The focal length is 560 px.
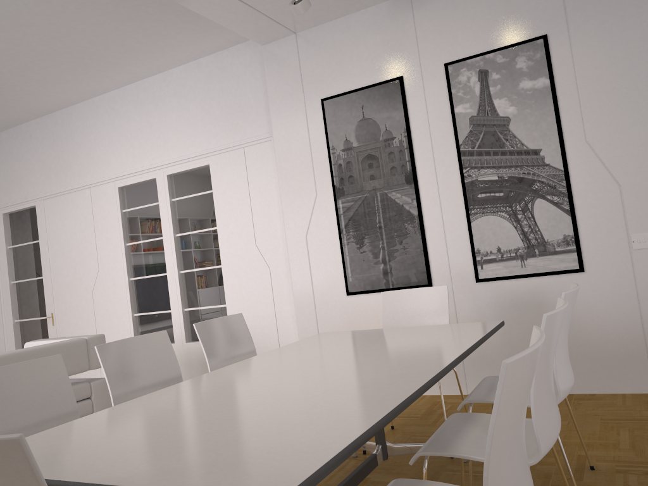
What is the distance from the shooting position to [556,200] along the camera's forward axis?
13.6 ft

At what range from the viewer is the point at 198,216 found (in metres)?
6.01

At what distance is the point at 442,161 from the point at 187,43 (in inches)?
110

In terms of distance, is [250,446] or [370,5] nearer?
[250,446]

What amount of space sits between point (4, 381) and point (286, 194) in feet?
10.7

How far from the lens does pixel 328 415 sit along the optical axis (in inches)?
66.1

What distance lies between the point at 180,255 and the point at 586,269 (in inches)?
159

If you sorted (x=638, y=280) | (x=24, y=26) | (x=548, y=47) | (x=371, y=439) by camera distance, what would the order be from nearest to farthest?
(x=371, y=439), (x=638, y=280), (x=548, y=47), (x=24, y=26)

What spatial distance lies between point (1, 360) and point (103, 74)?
341cm

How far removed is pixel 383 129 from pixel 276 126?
3.57 feet

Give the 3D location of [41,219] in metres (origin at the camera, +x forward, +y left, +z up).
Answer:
(7.14, 3.59, 0.14)

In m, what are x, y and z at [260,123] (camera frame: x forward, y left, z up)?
(5.58, 0.63, 1.07)

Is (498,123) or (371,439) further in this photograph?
(498,123)

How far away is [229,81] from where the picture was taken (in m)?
5.75

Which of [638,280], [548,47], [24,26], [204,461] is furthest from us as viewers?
[24,26]

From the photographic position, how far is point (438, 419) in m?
3.92

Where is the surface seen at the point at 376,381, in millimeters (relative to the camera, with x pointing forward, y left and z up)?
(2050, -191, -550)

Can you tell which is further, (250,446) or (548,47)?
(548,47)

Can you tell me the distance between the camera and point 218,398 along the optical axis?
2.12m

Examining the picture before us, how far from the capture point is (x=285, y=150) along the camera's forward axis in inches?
207

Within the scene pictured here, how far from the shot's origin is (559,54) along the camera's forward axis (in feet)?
13.6

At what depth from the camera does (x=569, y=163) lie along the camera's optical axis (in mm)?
4111

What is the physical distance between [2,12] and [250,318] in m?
3.41
